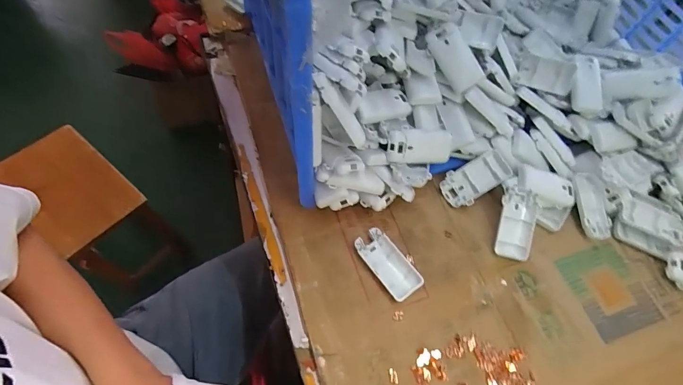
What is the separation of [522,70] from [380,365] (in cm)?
47.8

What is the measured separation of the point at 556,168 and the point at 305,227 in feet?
1.247

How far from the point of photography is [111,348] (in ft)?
1.110

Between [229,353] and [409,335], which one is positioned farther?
[229,353]

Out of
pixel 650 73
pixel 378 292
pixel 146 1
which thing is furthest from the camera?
pixel 146 1

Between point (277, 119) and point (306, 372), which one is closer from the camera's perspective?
point (306, 372)

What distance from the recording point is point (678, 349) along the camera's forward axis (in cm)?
46.0

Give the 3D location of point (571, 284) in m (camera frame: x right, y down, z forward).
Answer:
(0.304, 0.122, 0.497)

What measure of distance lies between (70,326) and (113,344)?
0.040m

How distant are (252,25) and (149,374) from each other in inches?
22.17

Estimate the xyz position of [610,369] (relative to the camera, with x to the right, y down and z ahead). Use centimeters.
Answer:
(31.6, 20.7, 44.2)

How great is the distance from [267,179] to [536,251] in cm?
38.5

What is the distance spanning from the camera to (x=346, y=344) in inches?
17.26

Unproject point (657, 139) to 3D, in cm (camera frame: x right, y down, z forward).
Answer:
(45.9, -7.6, 54.7)

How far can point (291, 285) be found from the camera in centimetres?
47.0

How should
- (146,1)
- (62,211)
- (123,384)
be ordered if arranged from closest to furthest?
(123,384), (62,211), (146,1)

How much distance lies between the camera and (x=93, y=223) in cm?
78.9

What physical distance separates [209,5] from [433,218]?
1.731ft

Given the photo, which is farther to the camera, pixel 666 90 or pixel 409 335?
pixel 666 90

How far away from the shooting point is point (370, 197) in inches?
19.32

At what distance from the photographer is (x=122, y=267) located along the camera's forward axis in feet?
3.187

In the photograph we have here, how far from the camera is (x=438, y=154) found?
496 mm

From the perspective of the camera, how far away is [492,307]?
0.473 m
